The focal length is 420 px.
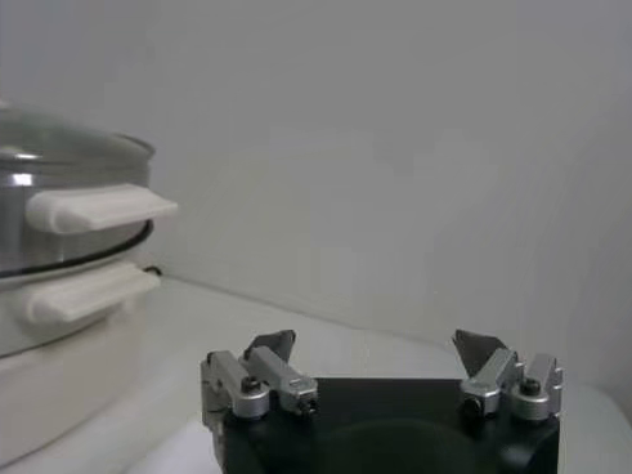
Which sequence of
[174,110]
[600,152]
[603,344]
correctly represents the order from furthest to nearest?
[174,110] → [603,344] → [600,152]

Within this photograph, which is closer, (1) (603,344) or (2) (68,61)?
(1) (603,344)

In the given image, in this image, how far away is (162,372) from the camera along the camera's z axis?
0.45 meters

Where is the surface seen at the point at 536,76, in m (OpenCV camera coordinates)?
(0.252, -0.183, 0.458)

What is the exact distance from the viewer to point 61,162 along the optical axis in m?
0.28

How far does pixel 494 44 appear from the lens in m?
0.47

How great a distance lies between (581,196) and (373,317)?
0.30 m

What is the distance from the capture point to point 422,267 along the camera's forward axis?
547 millimetres

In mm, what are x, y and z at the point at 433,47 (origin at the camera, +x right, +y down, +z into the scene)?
(140, -226, 490)

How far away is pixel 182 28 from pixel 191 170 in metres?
0.19

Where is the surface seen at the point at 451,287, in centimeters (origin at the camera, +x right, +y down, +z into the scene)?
(17.9, 6.7, 54.0)

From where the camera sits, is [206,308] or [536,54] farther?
[206,308]

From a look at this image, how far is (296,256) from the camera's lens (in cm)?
60.1

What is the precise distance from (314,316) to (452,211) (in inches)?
9.64

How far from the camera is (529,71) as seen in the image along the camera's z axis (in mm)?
460

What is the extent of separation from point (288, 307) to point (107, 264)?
1.072 feet

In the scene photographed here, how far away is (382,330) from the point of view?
58.5 centimetres

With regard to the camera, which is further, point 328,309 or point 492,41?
point 328,309

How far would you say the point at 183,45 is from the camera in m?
0.60

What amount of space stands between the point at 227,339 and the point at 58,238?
274mm

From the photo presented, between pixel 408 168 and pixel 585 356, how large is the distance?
32.9cm

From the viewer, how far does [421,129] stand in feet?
1.68

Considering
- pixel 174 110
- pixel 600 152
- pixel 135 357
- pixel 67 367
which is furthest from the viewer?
pixel 174 110
